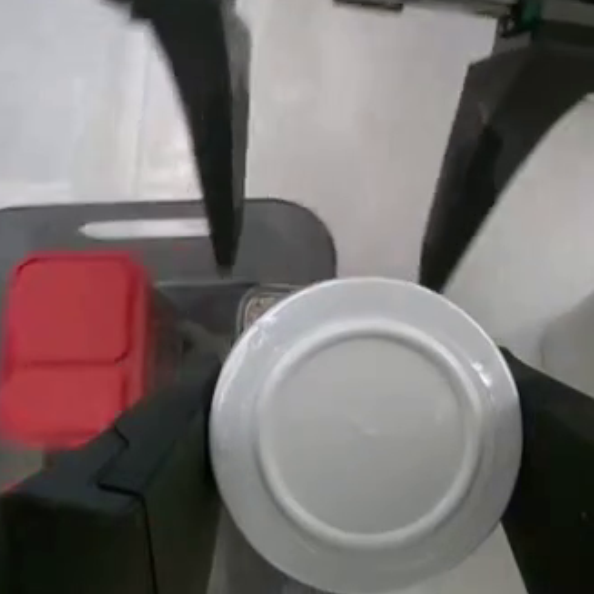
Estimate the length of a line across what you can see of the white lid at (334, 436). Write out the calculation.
Actual size: about 4.3 cm
Edge pixels: (211, 436), (520, 436)
Size in the image = 520 - 211 = 309 px
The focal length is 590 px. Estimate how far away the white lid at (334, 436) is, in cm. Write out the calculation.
Depth = focal length * actual size / size in the image = 590 * 4.3 / 309 = 8.2 cm
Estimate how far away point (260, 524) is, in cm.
7.9
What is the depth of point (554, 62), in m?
0.112
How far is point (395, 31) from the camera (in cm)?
30.5
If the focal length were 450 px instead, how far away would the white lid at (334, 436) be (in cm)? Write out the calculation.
Depth = focal length * actual size / size in the image = 450 * 4.3 / 309 = 6.3 cm
